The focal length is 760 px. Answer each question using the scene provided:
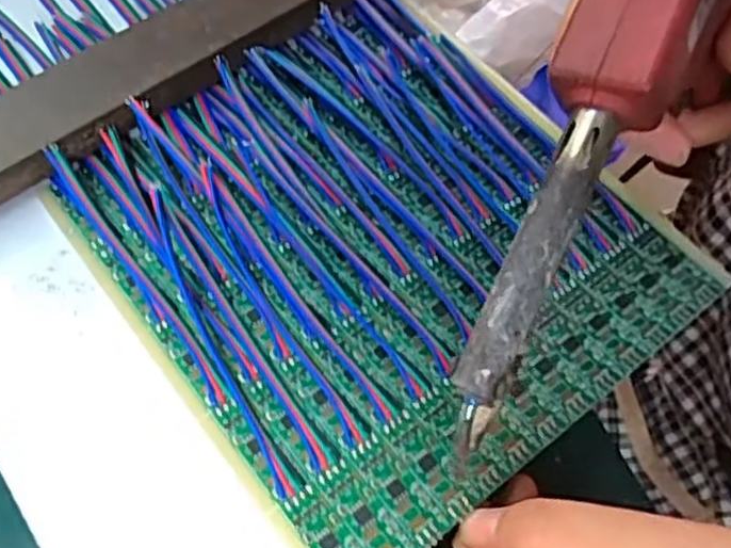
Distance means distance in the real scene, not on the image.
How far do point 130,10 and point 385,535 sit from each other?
0.704 ft

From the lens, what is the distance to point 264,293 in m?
0.239

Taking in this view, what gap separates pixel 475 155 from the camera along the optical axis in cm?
27.8

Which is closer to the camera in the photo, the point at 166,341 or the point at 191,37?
the point at 166,341

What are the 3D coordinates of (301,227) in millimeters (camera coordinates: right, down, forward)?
(-22, -16, 252)

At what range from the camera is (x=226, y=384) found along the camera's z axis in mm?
223

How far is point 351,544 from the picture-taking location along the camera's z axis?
210 mm

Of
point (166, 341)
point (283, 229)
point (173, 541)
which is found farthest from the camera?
point (283, 229)

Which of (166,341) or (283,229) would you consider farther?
(283,229)

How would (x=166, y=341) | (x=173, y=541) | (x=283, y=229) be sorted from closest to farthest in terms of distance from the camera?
(x=173, y=541), (x=166, y=341), (x=283, y=229)

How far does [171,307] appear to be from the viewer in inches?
9.07

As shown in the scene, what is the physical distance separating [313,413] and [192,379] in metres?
0.037

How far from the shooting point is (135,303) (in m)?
0.230

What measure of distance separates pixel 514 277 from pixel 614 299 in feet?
0.228

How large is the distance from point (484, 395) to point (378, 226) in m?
0.079

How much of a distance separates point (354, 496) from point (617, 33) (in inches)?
5.52

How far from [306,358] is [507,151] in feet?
0.355

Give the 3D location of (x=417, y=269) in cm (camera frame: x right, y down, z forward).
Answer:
(1.6, -0.2, 25.2)

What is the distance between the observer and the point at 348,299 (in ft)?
0.796

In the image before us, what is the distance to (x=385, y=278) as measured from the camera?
24.8 cm

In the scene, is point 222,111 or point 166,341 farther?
point 222,111

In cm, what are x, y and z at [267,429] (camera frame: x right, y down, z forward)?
(-2.9, 4.5, 22.0)

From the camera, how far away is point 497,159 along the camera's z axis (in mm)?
278
